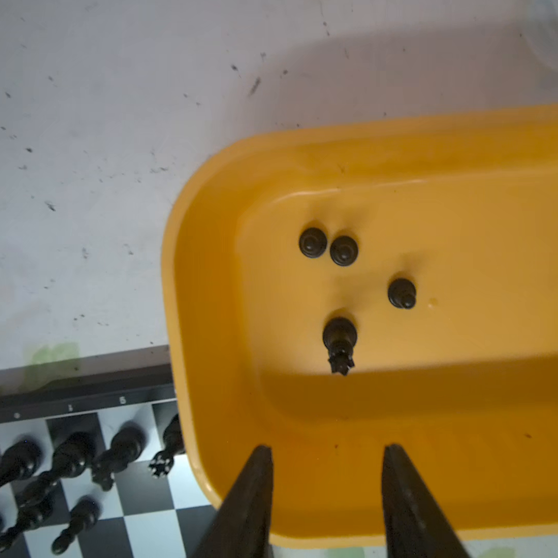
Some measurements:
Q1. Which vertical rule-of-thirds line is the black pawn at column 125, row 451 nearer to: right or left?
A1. left

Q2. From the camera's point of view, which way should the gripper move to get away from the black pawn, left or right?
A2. right

